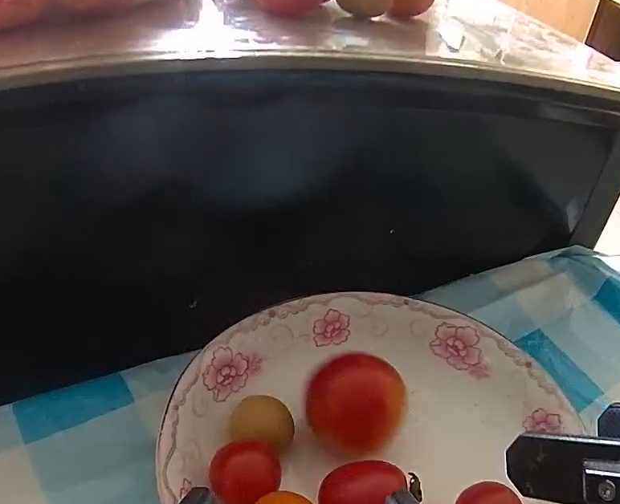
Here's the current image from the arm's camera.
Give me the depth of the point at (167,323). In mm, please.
277 mm.
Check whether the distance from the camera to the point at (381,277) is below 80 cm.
Yes.
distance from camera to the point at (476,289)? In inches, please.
13.8 in.
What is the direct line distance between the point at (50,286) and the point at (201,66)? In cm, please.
11.1 cm.
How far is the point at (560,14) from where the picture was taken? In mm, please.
1414 mm.
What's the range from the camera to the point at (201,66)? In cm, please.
21.7 cm.
